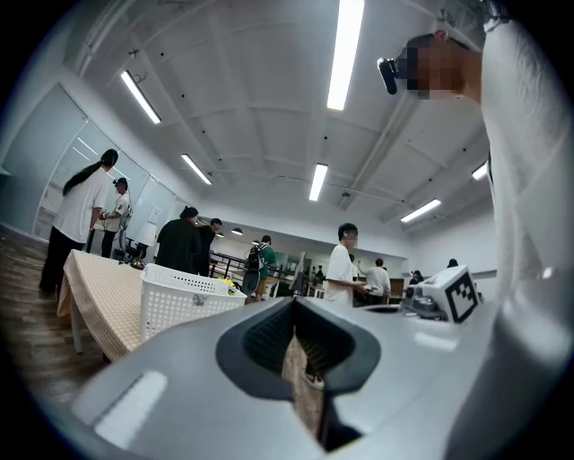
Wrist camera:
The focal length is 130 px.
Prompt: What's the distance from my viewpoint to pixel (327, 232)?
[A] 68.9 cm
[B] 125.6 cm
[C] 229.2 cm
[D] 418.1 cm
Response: [D] 418.1 cm

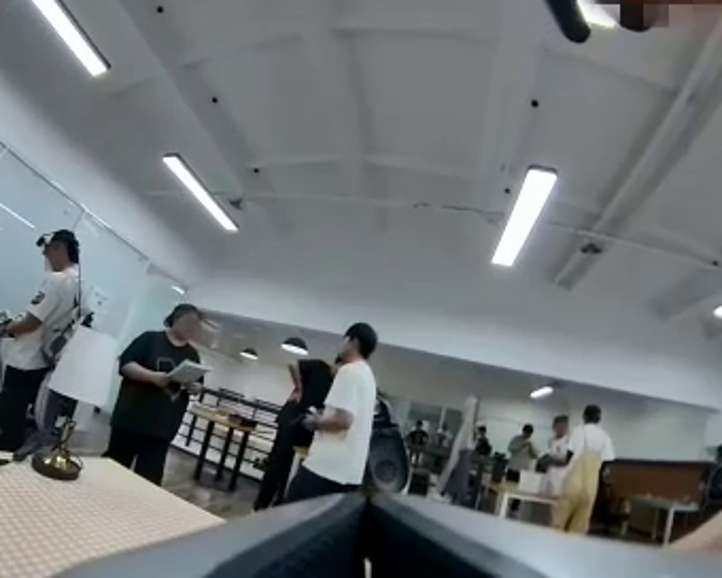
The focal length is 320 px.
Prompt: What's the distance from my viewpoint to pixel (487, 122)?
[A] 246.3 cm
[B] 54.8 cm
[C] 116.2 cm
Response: [A] 246.3 cm

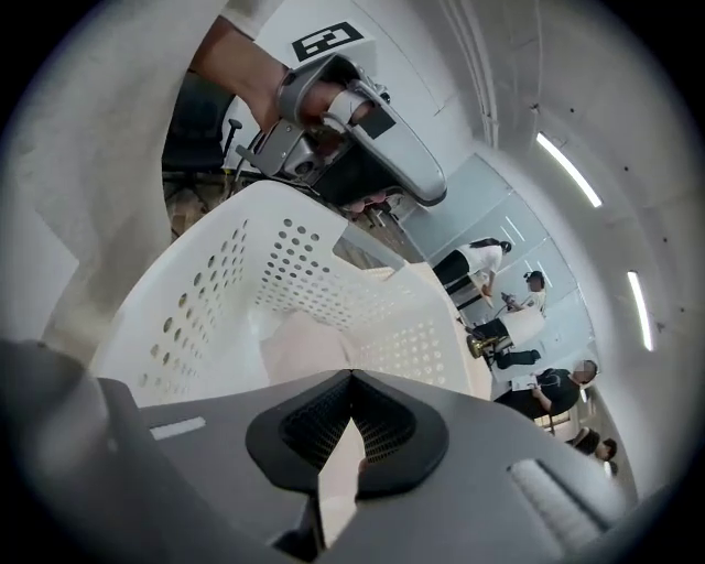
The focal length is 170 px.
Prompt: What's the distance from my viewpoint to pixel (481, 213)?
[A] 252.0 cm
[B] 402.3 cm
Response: [A] 252.0 cm

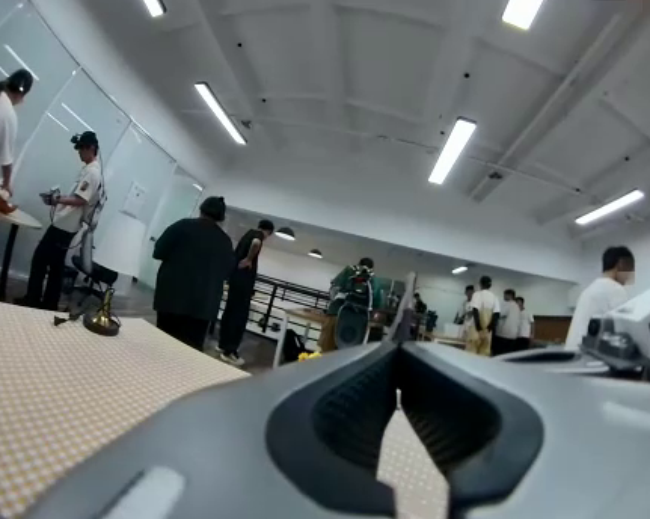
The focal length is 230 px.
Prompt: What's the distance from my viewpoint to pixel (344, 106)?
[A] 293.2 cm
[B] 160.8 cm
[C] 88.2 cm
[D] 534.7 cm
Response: [A] 293.2 cm

